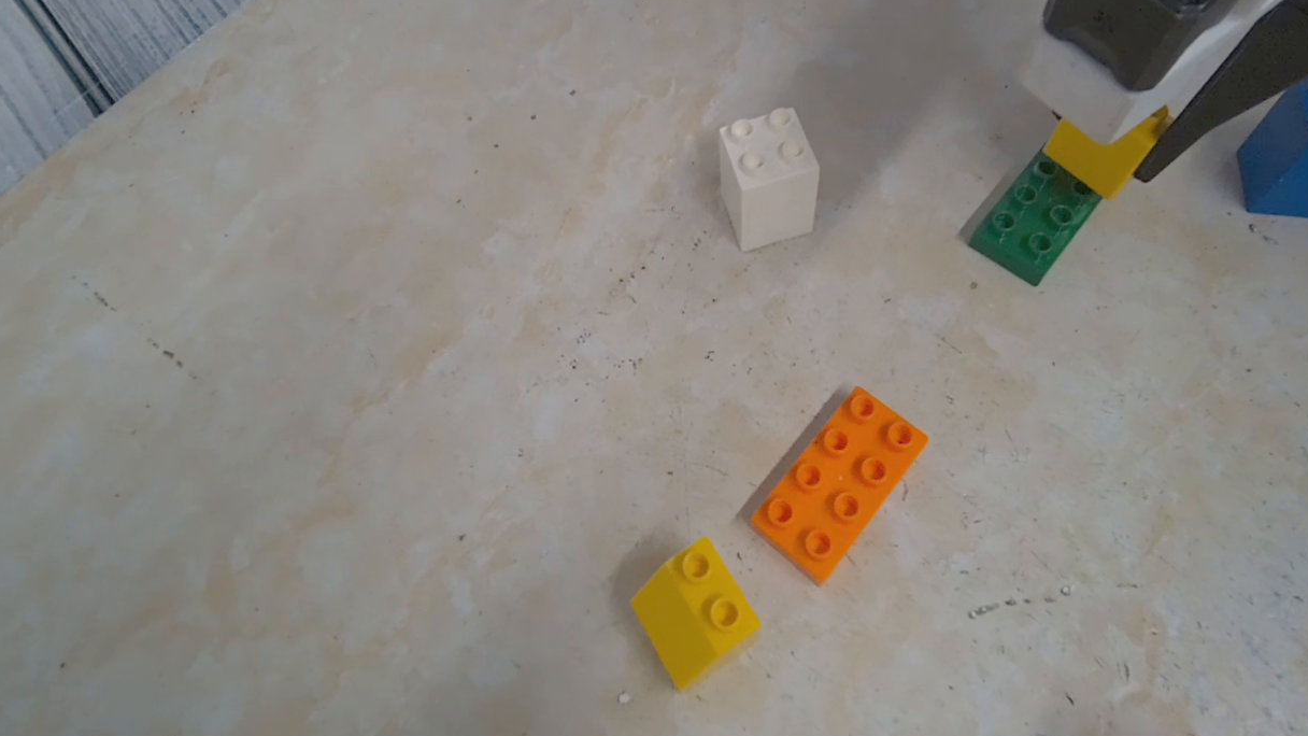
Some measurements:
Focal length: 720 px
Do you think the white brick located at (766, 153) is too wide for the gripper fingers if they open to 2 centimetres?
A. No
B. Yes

B

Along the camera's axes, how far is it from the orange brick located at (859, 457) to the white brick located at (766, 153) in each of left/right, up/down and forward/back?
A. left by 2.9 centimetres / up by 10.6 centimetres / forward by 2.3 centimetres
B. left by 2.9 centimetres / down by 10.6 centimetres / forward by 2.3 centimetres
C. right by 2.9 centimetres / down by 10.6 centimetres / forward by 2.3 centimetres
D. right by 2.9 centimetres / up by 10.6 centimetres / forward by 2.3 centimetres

A

